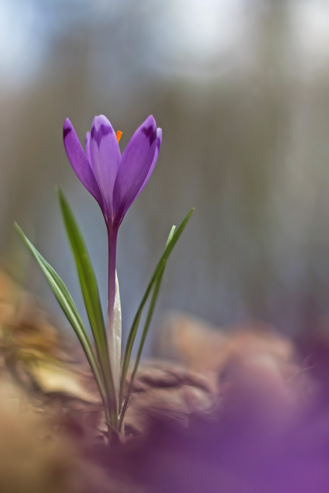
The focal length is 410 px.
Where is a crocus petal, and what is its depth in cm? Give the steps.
Position in the image: (134, 167)
Endpoints: (117, 220), (152, 117)
Span in pixels = sqrt((152 - 117)**2 + (220 - 117)**2) = 109 px
Physical span ~ 3.9 cm
Distance from the camera = focal length * physical span / span in pixels = 410 * 3.9 / 109 = 14.7 cm
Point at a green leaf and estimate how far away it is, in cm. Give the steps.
Position in the image: (90, 299)
Endpoints: (60, 190), (115, 421)
Span in pixels = sqrt((115 - 60)**2 + (421 - 190)**2) = 237 px
Physical span ~ 8.5 cm
Distance from the camera = focal length * physical span / span in pixels = 410 * 8.5 / 237 = 14.7 cm
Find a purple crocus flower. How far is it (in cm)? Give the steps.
Position in the image: (113, 174)
Endpoints: (106, 118), (110, 322)
Span in pixels = sqrt((110 - 106)**2 + (322 - 118)**2) = 204 px
Physical span ~ 7.3 cm
Distance from the camera = focal length * physical span / span in pixels = 410 * 7.3 / 204 = 14.7 cm
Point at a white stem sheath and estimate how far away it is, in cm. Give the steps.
Position in the image: (115, 339)
Endpoints: (115, 271), (117, 401)
Span in pixels = sqrt((117 - 115)**2 + (401 - 271)**2) = 130 px
Physical span ~ 5.1 cm
Distance from the camera = focal length * physical span / span in pixels = 410 * 5.1 / 130 = 16.1 cm
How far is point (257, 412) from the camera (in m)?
0.099
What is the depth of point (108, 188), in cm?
14.9
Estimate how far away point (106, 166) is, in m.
0.143
